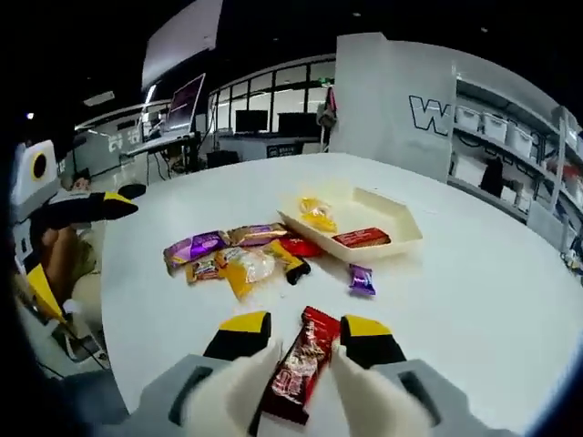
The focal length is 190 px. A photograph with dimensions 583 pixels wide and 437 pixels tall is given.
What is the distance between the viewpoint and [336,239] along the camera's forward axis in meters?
0.226

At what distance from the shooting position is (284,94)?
3392mm

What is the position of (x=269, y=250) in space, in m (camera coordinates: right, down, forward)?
(-0.036, 0.024, 0.203)

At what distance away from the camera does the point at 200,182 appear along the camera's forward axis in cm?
45.9

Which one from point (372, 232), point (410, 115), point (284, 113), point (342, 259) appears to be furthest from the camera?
point (284, 113)

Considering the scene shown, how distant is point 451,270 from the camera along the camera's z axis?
20.9cm

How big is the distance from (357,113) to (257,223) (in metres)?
2.628

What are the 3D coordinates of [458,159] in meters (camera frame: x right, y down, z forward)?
(1.656, -0.732, 1.439)

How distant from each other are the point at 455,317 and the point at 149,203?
56.5cm

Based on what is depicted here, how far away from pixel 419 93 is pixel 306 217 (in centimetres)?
271.9

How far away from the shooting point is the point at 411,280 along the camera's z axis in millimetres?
194

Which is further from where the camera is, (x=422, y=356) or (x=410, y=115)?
(x=410, y=115)

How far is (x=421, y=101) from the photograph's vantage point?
1.731 metres

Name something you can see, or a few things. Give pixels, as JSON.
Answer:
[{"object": "beige container", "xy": [393, 238]}, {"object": "white tabletop", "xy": [474, 300]}]

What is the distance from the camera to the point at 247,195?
384mm

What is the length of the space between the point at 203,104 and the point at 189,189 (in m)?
2.358

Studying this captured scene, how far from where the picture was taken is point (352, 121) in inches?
90.44

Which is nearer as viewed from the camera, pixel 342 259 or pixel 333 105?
pixel 342 259
